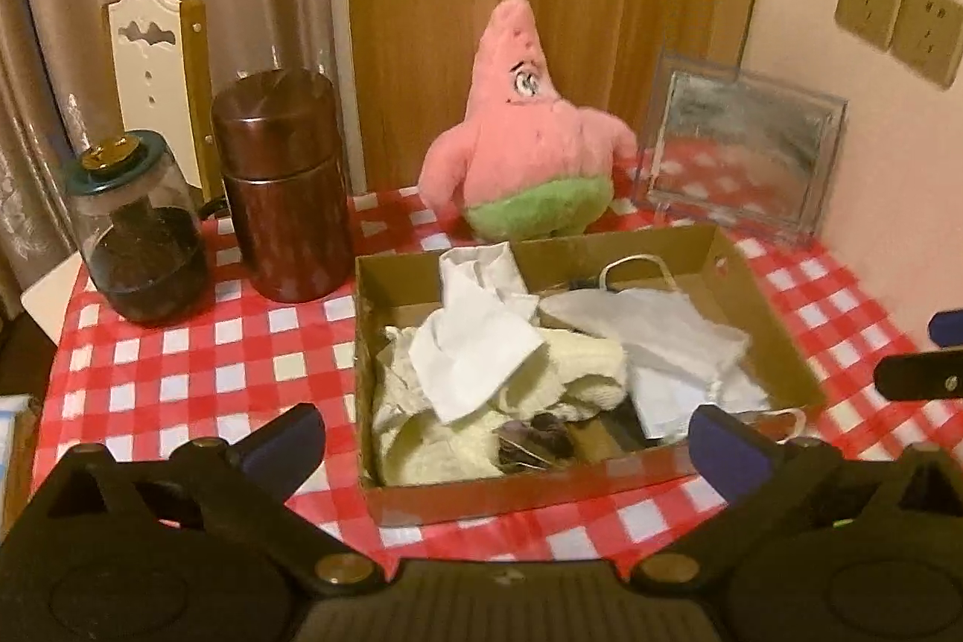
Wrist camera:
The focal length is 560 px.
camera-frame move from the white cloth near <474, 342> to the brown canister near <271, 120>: 6.3 inches left, 6.6 inches up and 0.2 inches forward
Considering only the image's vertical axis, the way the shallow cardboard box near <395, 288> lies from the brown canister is down.
